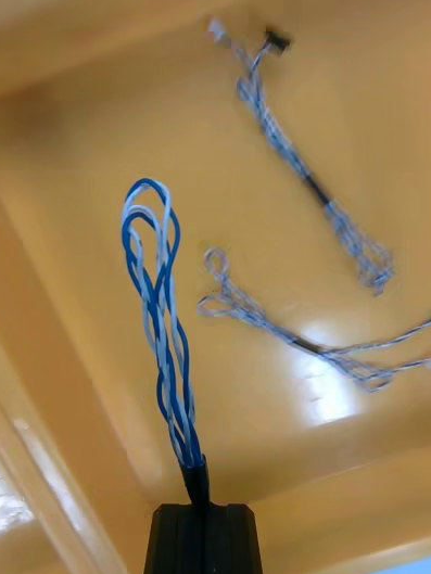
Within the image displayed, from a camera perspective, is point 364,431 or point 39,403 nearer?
point 39,403

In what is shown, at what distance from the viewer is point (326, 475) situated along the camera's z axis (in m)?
0.304

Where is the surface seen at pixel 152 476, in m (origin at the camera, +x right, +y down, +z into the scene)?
(-0.045, 0.135, 0.295)

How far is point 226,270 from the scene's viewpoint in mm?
261

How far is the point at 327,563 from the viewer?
253mm

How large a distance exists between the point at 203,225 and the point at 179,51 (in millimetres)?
91

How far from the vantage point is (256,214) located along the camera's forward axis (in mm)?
253

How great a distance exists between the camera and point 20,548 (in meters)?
0.303

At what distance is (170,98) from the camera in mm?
234

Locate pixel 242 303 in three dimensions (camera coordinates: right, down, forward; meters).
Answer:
(0.017, 0.010, 0.266)

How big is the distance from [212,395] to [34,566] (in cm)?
19.7

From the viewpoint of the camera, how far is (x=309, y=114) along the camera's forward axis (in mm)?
241

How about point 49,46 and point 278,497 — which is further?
point 278,497

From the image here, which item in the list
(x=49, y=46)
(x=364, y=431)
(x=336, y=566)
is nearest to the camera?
(x=49, y=46)

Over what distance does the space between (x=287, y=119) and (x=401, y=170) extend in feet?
0.240

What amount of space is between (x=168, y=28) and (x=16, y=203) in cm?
12.4

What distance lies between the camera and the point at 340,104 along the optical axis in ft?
0.790

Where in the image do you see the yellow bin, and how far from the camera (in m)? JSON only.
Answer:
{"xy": [72, 168], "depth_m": 0.240}
